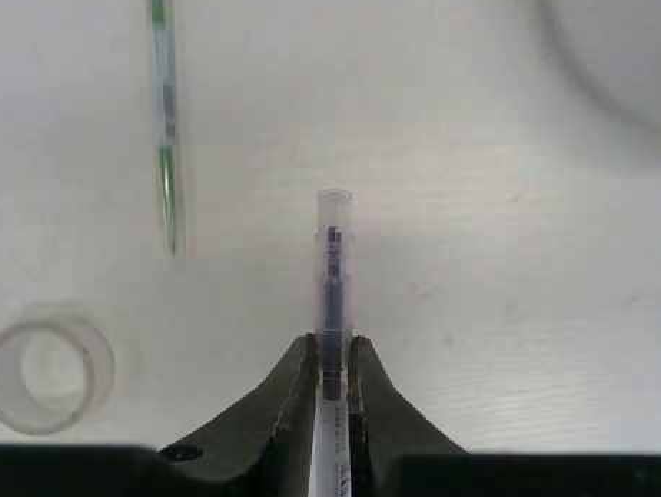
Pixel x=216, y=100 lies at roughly two hundred sixty millimetres from the camera.
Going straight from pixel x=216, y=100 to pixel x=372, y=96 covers seventy millimetres.
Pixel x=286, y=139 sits two hundred fifty-eight millimetres from the camera.
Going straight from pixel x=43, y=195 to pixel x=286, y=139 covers one hundred fifteen millimetres.
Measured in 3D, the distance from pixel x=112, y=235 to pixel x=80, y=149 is forty-one millimetres.
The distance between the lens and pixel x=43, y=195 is two hundred sixty-five millimetres.
